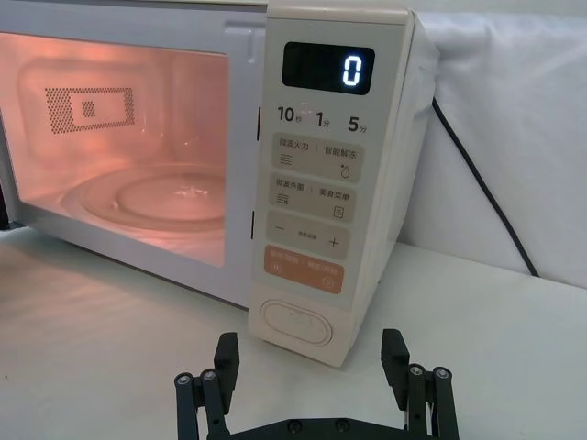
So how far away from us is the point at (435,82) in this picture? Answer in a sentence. The estimated depth of the point at (435,82) from the camera is 42.4 cm.
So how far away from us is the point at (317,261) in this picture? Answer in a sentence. The estimated depth of the point at (317,261) from the camera is 24.3 cm.
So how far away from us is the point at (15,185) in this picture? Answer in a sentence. The estimated depth of the point at (15,185) from the camera is 41.4 cm.
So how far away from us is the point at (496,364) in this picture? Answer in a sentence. The estimated depth of the point at (496,364) from the camera is 31.0 cm.
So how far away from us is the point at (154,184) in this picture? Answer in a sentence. The estimated depth of the point at (154,184) from the camera is 51.1 cm.
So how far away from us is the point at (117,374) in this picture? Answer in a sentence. The estimated depth of the point at (117,374) from the camera is 26.1 cm.
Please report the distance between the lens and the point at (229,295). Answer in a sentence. The camera's distance to the point at (229,295) comes out to 31.8 cm.
